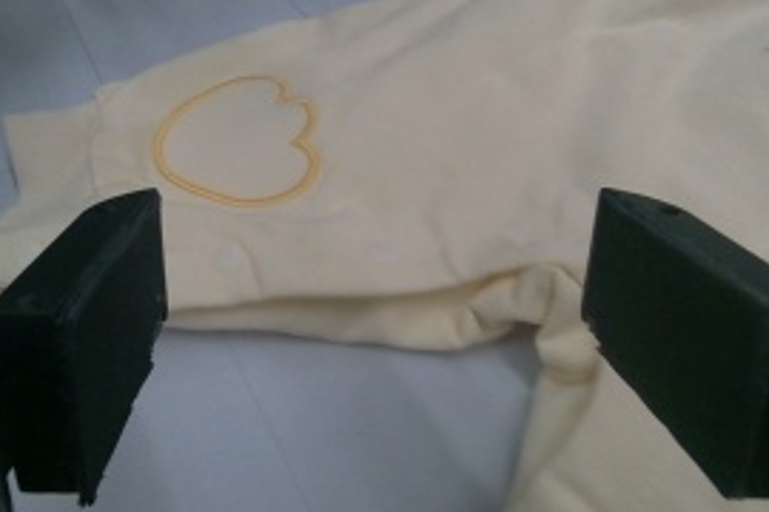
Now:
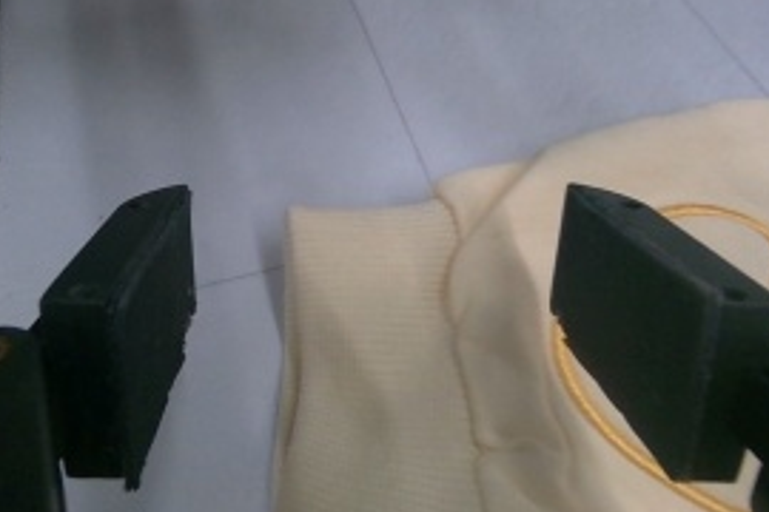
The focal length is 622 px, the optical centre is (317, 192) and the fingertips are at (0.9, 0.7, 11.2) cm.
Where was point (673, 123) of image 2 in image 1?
[231, 42]
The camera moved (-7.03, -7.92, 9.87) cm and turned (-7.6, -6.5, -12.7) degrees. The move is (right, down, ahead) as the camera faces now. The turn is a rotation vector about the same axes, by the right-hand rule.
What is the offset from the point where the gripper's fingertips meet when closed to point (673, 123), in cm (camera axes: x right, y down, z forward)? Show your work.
Same point in image 1: (231, 42)
Lens distortion: small
With the camera's turn undone = (231, 42) rotated by (7.6, 6.5, 12.7) degrees = (345, -55)
Shift in x = 345 - 673 = -328 px
Pixels from centre = 345 - 317 = 28 px
Depth = (focal length * move right - pixels from centre * move ahead) / shift = (622 * (-7.03) - 28 * 9.87) / (-328) = (-4372.66 - 276.36) / (-328) = -4649.02 / (-328) = 14.2 cm
Right of the camera = (x - centre x) * depth / focal length = (673 - 317) * 14.2 / 622 = 8.1 cm
Down from the camera = (y - centre y) * depth / focal length = (123 - 192) * 14.2 / 622 = -1.6 cm
Offset = (right, down, depth) - fingertips = (8.1, -1.6, 14.2) - (0.9, 0.7, 11.2) = (7.2, -2.3, 3.0) cm
Would the fingertips close on that exact spot? no
